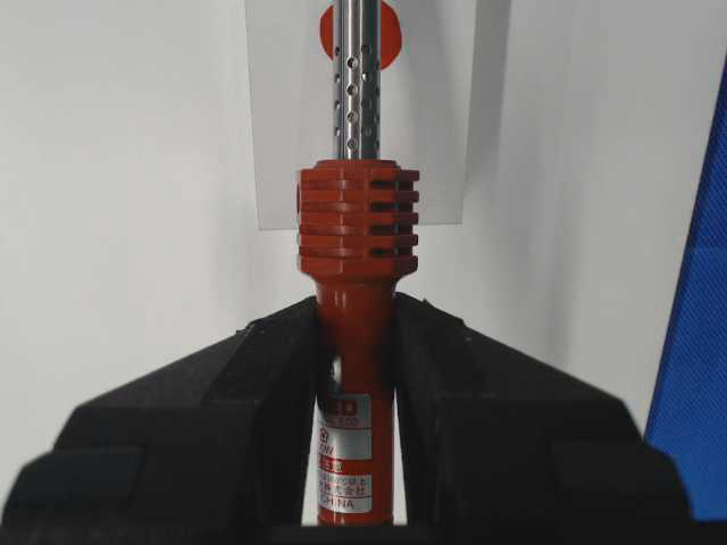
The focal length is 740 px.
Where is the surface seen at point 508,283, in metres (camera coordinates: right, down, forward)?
(0.048, 0.000, 0.236)

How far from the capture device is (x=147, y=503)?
0.227ft

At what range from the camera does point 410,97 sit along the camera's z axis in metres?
0.183

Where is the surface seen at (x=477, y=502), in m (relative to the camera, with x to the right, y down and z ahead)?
(0.011, 0.021, 0.071)

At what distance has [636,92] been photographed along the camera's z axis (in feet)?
0.696

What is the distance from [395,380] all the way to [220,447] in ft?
0.254

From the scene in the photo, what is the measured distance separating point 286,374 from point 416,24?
0.104 meters

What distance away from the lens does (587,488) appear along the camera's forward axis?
0.072 meters

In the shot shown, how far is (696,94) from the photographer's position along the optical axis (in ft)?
0.700

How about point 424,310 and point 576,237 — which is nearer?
point 424,310

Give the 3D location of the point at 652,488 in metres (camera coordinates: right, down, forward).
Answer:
(0.029, 0.020, 0.072)

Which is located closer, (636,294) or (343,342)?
(343,342)

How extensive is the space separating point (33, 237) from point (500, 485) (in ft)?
0.606

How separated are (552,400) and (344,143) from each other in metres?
0.081

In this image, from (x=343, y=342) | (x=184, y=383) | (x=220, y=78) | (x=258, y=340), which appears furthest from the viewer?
(x=220, y=78)

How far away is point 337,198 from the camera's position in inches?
5.58

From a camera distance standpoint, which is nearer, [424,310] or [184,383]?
[184,383]

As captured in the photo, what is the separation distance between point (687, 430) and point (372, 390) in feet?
0.556

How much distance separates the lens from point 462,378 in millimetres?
98

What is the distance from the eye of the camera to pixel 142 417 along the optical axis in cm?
8.1

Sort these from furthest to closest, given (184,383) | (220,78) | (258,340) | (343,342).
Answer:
(220,78)
(343,342)
(258,340)
(184,383)

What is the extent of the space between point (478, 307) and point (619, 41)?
0.292ft

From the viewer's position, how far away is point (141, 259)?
0.223 m
